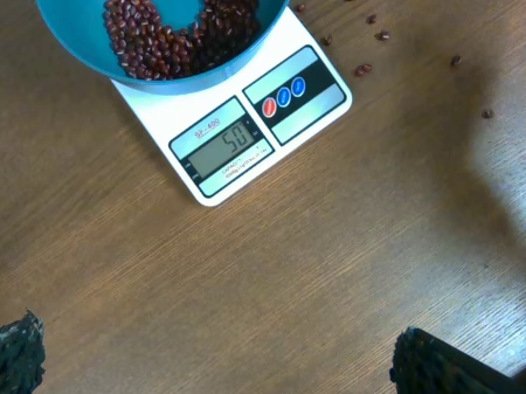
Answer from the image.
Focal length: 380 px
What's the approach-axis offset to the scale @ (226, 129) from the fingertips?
9.2 in
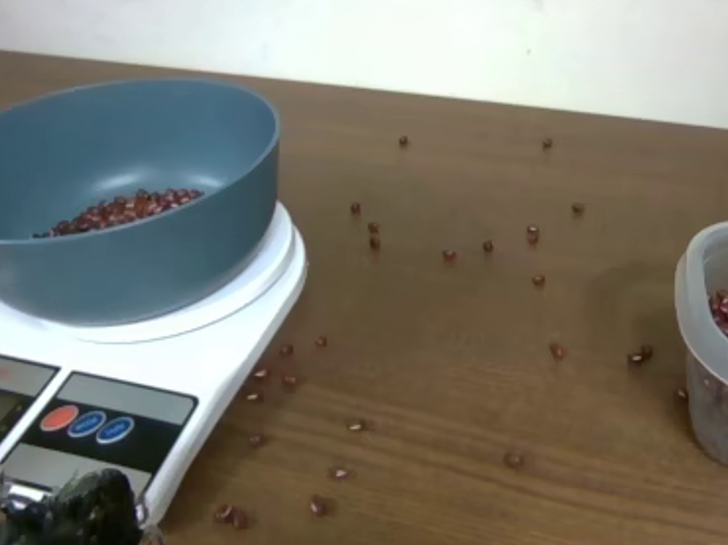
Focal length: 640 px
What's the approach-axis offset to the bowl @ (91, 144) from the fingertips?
11.8 in
